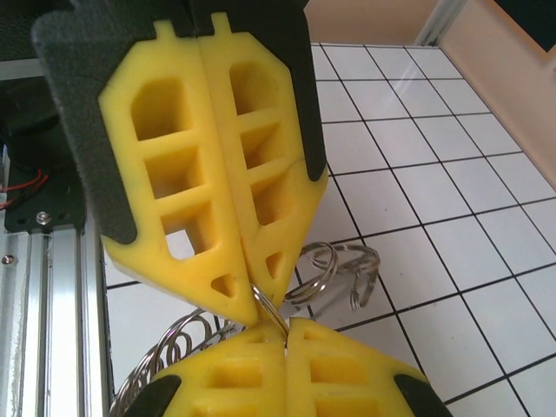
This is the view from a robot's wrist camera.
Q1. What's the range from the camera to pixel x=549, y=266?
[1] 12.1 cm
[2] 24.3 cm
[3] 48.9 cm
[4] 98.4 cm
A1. [3] 48.9 cm

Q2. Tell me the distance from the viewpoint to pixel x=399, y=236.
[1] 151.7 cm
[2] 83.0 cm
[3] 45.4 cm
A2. [3] 45.4 cm

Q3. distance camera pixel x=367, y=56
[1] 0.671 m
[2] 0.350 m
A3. [1] 0.671 m

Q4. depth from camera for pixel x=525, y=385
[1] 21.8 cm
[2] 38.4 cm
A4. [2] 38.4 cm

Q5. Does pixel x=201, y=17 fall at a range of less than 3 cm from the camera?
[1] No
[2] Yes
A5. [1] No

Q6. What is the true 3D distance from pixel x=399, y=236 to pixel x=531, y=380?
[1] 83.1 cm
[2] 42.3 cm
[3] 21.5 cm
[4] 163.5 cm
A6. [3] 21.5 cm

